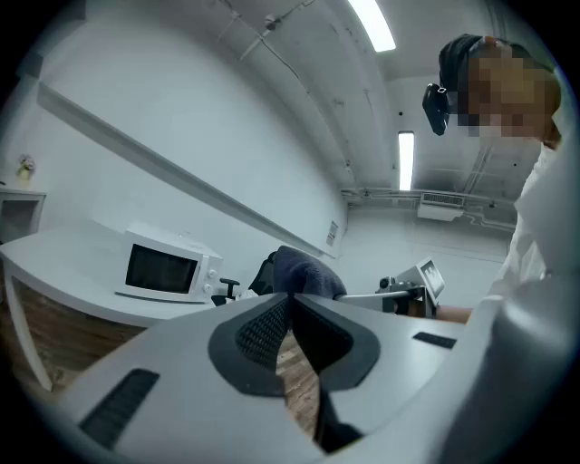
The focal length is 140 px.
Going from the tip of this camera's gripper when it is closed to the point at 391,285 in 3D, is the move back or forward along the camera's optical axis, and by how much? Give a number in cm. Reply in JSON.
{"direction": "forward", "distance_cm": 7.9}

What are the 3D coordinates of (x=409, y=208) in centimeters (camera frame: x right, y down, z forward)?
(305.6, -54.5, 283.5)

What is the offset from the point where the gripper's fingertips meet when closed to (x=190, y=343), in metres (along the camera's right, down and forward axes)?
(-0.053, -0.002, -0.067)

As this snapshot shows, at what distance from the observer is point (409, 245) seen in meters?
2.613

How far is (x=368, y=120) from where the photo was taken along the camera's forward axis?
1536 millimetres

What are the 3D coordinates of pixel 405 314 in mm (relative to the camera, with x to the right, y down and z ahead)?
(155, 113, 134)

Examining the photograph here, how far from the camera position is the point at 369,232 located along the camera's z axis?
3.241 metres

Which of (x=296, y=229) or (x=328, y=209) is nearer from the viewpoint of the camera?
(x=296, y=229)

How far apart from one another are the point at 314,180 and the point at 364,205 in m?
2.027

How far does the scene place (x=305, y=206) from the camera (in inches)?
87.01

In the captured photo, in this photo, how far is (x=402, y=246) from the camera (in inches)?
105.64

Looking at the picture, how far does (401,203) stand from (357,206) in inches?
46.33

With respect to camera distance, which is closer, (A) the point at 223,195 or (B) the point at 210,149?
(B) the point at 210,149

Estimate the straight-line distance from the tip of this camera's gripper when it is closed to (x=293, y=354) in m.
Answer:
1.843

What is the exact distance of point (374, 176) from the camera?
8.205 ft

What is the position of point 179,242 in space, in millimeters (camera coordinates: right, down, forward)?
(-514, 58, 538)

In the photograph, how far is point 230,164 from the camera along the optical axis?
4.060ft

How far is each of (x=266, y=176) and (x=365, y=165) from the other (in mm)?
2027

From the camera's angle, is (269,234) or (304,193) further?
(304,193)

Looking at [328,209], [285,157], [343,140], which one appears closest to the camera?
[285,157]

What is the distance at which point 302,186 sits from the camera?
2.083m

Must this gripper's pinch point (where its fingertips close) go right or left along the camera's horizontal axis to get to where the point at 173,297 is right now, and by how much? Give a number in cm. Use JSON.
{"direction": "left", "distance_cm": 49.7}

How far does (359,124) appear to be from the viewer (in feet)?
5.433

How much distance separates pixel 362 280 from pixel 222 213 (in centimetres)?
320.0

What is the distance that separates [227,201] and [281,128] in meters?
1.246

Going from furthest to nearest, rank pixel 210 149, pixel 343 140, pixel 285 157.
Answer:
1. pixel 343 140
2. pixel 285 157
3. pixel 210 149

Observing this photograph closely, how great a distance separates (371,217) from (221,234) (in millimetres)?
3514
